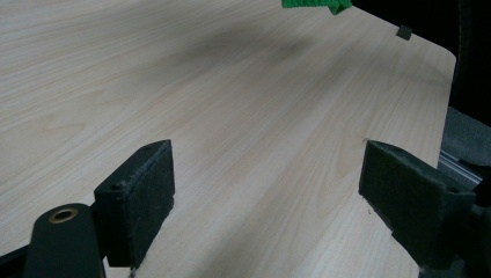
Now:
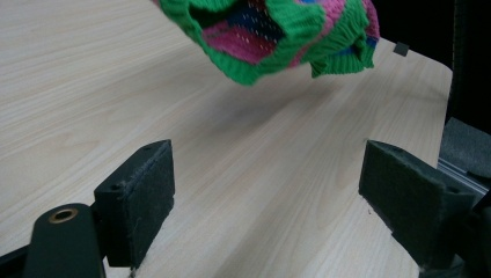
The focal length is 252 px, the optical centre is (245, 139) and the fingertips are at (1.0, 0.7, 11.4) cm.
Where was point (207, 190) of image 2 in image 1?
[203, 177]
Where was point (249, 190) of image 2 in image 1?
[247, 177]
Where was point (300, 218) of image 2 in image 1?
[300, 206]
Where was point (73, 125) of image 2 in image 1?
[57, 106]
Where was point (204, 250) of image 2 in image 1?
[199, 240]
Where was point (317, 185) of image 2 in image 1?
[318, 173]
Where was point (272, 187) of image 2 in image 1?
[271, 173]
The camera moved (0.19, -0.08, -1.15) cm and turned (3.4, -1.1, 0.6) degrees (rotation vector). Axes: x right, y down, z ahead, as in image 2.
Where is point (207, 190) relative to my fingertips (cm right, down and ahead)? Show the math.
In image 1: (203, 177)
Lens distortion: small
Without the rotation = (203, 177) rotated by (-3.4, 1.1, -0.6) degrees = (208, 193)
Shift in y = 193 − 190 = 3 px, too small to triangulate
Estimated depth ≈ 18.1 cm
Right of the camera = (x − centre x) × depth / focal length = (207 − 245) × 18.1 / 252 = -2.7 cm
Down from the camera = (y − centre y) × depth / focal length = (190 − 139) × 18.1 / 252 = 3.7 cm
From the fingertips = (right, down, depth) − fingertips = (-2.7, 3.7, 18.1) − (1.0, 0.7, 11.4) = (-3.7, 3.0, 6.7) cm
Between the fingers? no
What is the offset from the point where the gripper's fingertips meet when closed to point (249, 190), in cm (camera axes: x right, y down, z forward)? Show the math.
In image 1: (247, 177)
Lens distortion: small
Without the rotation = (247, 177) rotated by (-3.4, 1.1, -0.6) degrees = (252, 192)
Shift in x = 252 − 249 = 3 px, too small to triangulate
Estimated depth ≈ 18.7 cm
Right of the camera = (x − centre x) × depth / focal length = (249 − 245) × 18.7 / 252 = 0.3 cm
Down from the camera = (y − centre y) × depth / focal length = (190 − 139) × 18.7 / 252 = 3.8 cm
From the fingertips = (right, down, depth) − fingertips = (0.3, 3.8, 18.7) − (1.0, 0.7, 11.4) = (-0.7, 3.1, 7.3) cm
Between the fingers? no
